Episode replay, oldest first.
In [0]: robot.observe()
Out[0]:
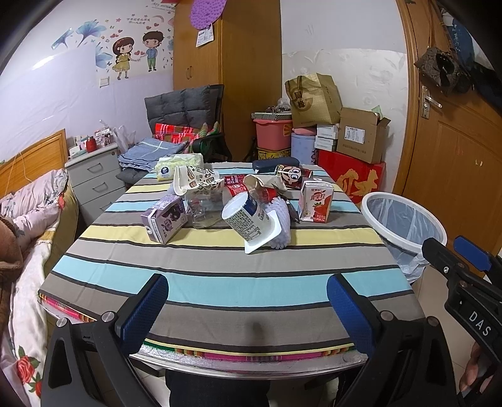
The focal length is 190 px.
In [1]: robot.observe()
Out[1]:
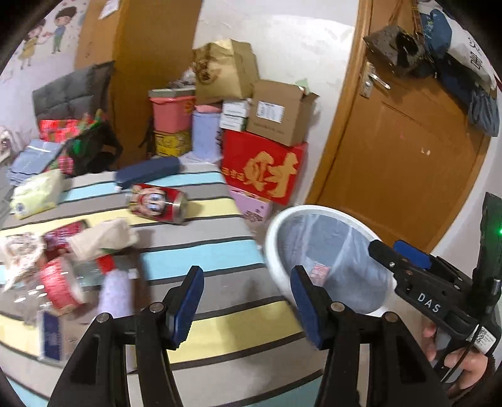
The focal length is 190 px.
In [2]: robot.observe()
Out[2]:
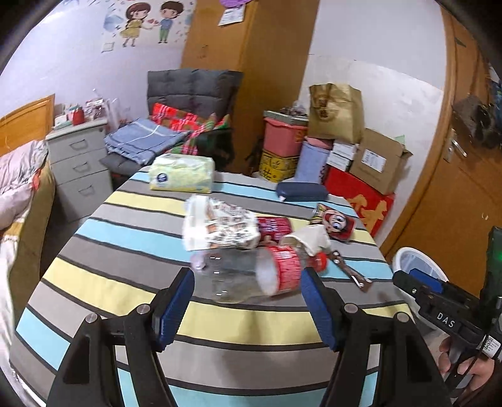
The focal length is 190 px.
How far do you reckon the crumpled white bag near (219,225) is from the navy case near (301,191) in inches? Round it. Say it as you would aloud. eleven inches
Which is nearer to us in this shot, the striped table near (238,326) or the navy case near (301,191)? the striped table
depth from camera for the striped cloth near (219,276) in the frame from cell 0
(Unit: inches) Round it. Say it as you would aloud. nine inches
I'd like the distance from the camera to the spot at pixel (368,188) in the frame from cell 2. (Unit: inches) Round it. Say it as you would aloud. thirty-two inches
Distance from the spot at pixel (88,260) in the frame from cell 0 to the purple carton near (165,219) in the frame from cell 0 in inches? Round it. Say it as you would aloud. six inches
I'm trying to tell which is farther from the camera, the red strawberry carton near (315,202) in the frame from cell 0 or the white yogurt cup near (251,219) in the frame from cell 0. the red strawberry carton
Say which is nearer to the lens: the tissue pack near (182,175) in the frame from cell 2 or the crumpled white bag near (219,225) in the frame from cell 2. the crumpled white bag
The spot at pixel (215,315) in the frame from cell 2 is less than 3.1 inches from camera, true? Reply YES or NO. NO
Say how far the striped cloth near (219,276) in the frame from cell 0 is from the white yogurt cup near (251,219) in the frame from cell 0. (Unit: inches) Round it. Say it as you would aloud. three inches
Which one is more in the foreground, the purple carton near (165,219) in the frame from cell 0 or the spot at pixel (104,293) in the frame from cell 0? the spot at pixel (104,293) in the frame from cell 0
